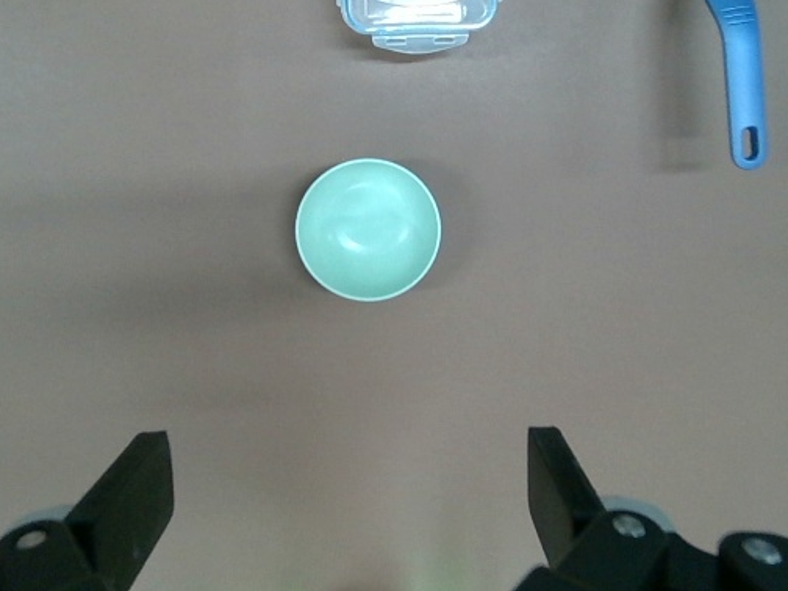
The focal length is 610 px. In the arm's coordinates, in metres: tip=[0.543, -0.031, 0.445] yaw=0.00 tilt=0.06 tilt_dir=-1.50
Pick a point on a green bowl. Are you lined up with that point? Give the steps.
Green bowl: pixel (366, 218)
Spot straight below the gripper: (372, 204)
Error right in the picture: about -0.006 m
Error up in the picture: about -0.013 m
Picture right, in the arm's axes = (cos(yaw), sin(yaw)) = (cos(0.00), sin(0.00)) = (1.000, 0.000)
Picture up, in the arm's axes = (-sin(yaw), cos(yaw)) = (0.000, 1.000)
Move = error right * picture right + error up * picture up = -0.006 * (1.000, 0.000) + (-0.013) * (0.000, 1.000) = (-0.006, -0.013) m
Goal = tip + move = (0.543, -0.031) + (-0.006, -0.013) = (0.537, -0.044) m
Length of the move = sqrt((-0.006)^2 + (-0.013)^2) = 0.014 m
Lined up (within 0.02 m)? 0.014 < 0.02, so yes
